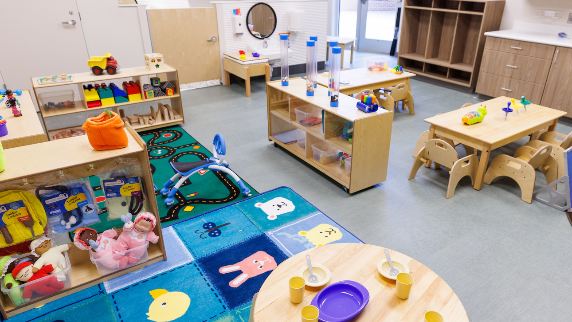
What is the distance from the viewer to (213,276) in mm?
2430

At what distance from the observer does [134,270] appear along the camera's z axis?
8.24 feet

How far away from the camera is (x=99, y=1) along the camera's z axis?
5.54 m

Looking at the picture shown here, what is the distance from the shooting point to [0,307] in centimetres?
213

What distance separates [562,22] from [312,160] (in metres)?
3.94

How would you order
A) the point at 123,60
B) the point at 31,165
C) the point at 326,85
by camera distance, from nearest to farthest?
the point at 31,165 < the point at 326,85 < the point at 123,60

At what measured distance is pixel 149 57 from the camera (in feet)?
15.3

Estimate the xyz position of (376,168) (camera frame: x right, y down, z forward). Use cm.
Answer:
(77, 6, 330)

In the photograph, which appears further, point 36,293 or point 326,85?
point 326,85

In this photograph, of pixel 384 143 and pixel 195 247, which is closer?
pixel 195 247

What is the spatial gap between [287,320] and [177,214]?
1818 millimetres

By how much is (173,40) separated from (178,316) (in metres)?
4.81

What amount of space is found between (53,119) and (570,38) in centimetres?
662

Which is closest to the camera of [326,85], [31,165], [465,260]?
[31,165]

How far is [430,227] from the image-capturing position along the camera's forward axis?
2.87 m

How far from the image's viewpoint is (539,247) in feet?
8.66

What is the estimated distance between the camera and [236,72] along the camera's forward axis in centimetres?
606

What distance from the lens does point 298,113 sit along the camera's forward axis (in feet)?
12.4

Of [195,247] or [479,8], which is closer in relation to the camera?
[195,247]

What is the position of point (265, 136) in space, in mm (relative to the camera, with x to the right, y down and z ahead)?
(-228, -278, 4491)

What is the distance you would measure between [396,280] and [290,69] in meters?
5.88

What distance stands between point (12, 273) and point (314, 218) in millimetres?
1908

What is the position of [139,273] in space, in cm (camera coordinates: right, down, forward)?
(-93, 71, 249)
